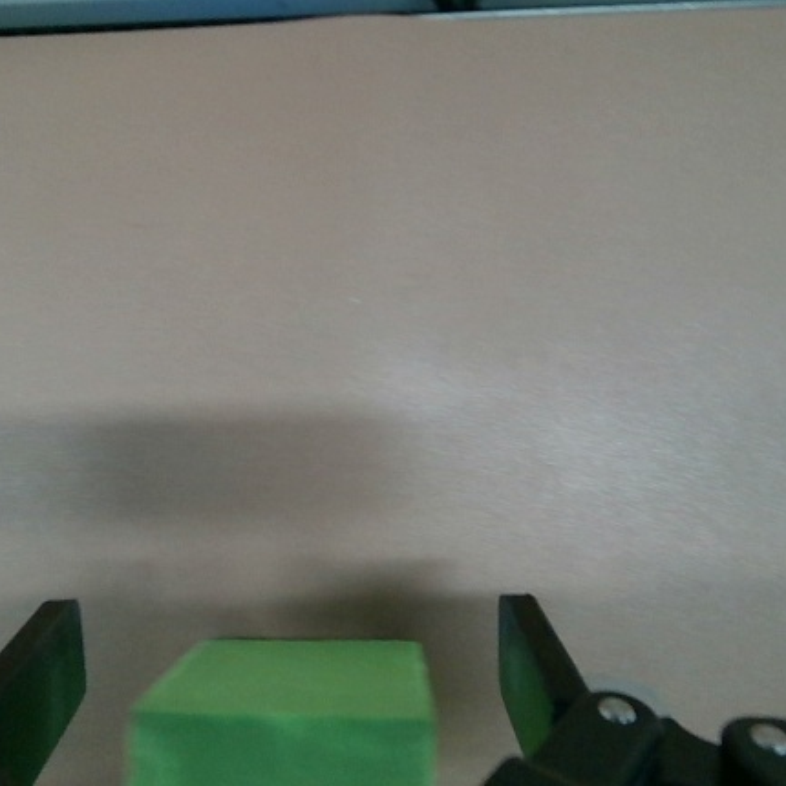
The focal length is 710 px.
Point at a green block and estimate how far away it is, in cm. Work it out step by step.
Location: (247, 711)
Edge pixels: (132, 712), (434, 712)
Span in the image = 434 - 132 = 302 px
Physical span: about 5.8 cm
Distance from the camera = focal length * physical span / span in the image = 710 * 5.8 / 302 = 13.6 cm
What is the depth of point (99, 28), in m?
0.24
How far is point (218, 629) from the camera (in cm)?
20.1
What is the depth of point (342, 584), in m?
0.20
